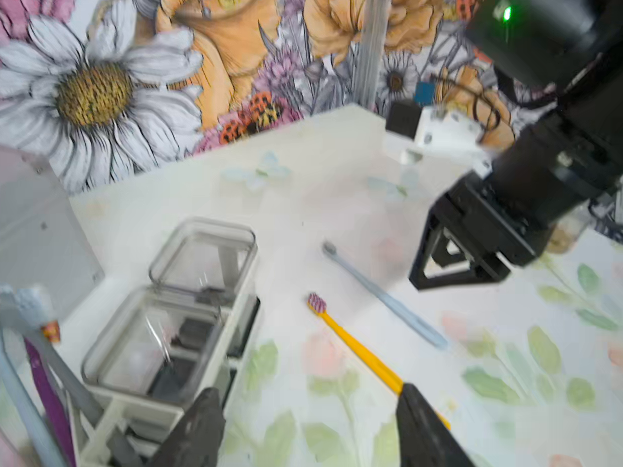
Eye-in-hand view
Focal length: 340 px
### Determine whether point (x=348, y=260) or point (x=32, y=221) is closer to the camera.
Options: point (x=348, y=260) | point (x=32, y=221)
point (x=32, y=221)

### From where this photo was taken, how far away is point (x=375, y=251)?
Options: 10 in | 18 in
18 in

### What's the camera's distance to point (x=79, y=275)?
Options: 15 in | 7 in
15 in

### distance from camera to point (x=461, y=353)?
Options: 7 in | 14 in
14 in

### Which is further into the scene, point (x=270, y=75) or point (x=548, y=44)?
Options: point (x=270, y=75) | point (x=548, y=44)
point (x=270, y=75)

### Between point (x=375, y=251) and point (x=270, y=75), how far is it?
Options: 25 in | 10 in | 39 in | 16 in
16 in

### How far is point (x=348, y=260) away from point (x=548, y=44)?
Options: 21 in | 35 in | 59 in | 12 in
12 in

